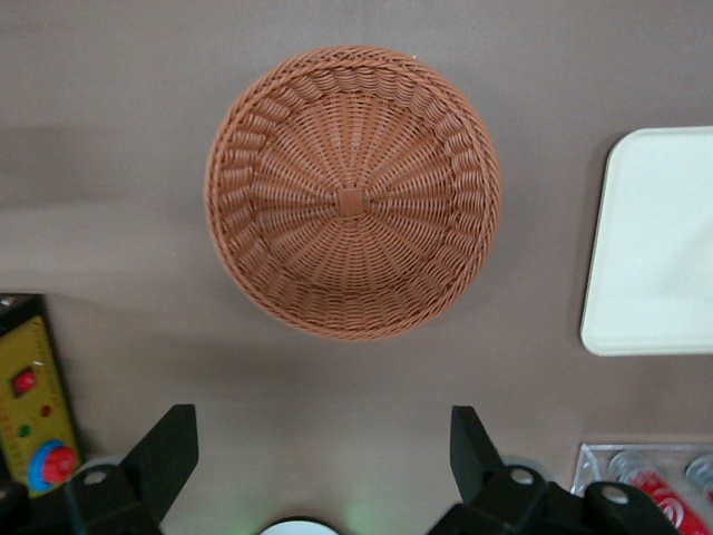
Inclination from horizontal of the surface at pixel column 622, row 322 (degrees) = 0°
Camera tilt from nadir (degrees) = 19°
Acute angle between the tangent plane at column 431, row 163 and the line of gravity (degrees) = 84°
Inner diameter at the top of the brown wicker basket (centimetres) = 27.2 cm
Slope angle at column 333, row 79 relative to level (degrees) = 66°
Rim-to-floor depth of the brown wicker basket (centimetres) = 4.4 cm
